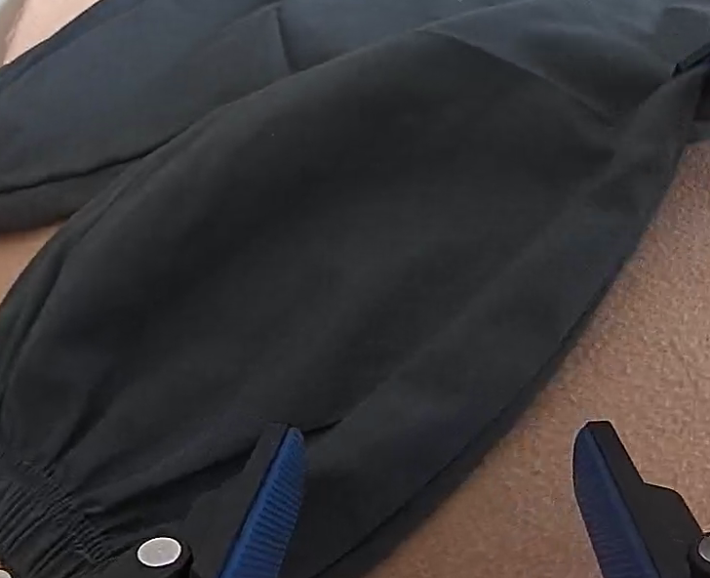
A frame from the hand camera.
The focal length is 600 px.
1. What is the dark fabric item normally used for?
Wearing as clothing
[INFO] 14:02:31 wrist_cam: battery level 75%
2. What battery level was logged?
75%
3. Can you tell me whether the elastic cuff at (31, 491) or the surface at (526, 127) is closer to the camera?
the elastic cuff at (31, 491)
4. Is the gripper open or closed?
The gripper is open.
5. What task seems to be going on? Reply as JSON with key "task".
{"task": "handling a dark garment"}
